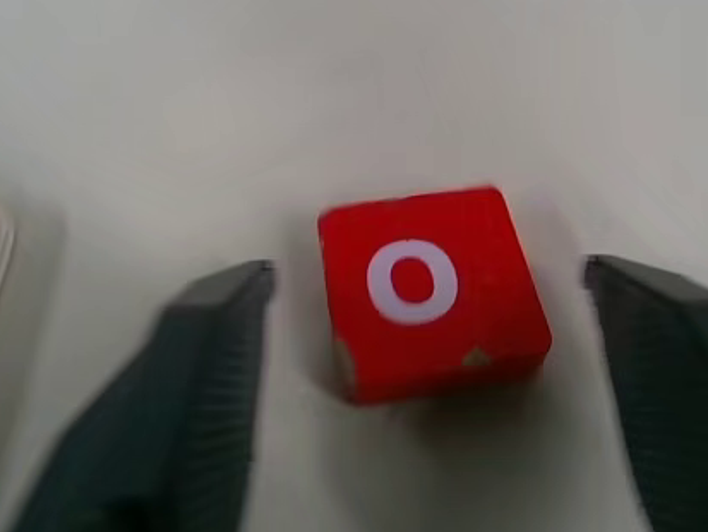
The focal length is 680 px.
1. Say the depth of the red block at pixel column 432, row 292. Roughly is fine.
Approximately 10 centimeters
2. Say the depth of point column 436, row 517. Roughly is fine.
Approximately 10 centimeters
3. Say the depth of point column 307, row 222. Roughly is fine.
Approximately 13 centimeters
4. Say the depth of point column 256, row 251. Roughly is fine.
Approximately 12 centimeters
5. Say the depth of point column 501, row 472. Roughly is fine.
Approximately 10 centimeters
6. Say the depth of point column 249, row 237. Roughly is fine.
Approximately 12 centimeters
